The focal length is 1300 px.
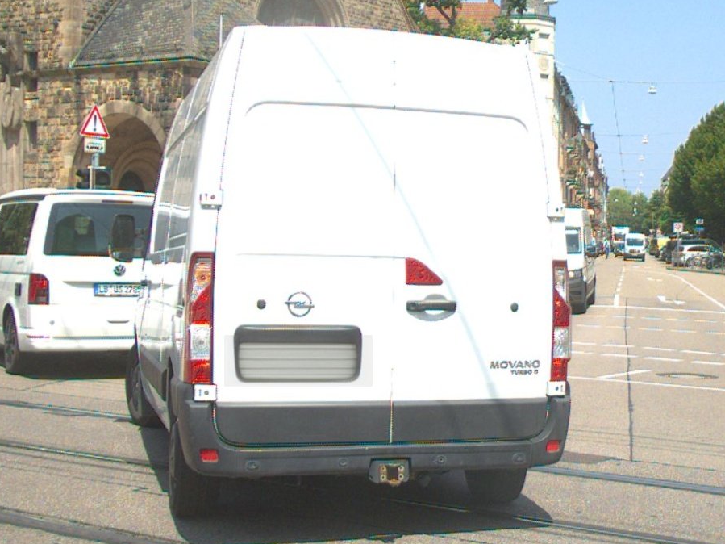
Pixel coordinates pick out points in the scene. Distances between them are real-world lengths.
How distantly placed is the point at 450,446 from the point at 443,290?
28.6 inches

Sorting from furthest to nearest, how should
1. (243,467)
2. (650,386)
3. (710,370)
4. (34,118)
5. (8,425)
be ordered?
1. (34,118)
2. (710,370)
3. (650,386)
4. (8,425)
5. (243,467)

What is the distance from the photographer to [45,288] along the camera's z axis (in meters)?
13.9

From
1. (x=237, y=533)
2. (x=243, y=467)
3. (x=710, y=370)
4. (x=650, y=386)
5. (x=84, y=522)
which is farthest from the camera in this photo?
(x=710, y=370)

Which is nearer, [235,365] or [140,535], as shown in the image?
[235,365]

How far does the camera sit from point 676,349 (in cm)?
2009

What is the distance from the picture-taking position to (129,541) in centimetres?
677

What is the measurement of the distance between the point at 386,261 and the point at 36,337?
8.49 metres

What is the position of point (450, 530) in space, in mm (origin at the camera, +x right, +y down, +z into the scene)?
(431, 1208, 6408)

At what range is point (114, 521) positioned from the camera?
7.10m

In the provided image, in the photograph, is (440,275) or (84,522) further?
(84,522)

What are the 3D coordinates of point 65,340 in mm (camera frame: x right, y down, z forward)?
(-3038, 669, 13994)

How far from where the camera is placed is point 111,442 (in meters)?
9.90

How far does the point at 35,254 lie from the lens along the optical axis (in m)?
14.1

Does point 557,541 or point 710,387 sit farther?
point 710,387

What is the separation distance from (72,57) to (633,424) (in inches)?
1484

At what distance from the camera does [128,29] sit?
1804 inches

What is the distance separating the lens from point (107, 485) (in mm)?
8199

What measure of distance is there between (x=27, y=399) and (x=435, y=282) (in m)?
7.05

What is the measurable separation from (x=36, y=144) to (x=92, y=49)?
398 cm

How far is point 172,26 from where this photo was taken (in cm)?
4452

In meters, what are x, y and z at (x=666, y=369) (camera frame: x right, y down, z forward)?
(3.93, 1.20, 16.57)

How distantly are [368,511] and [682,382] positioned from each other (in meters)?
8.61
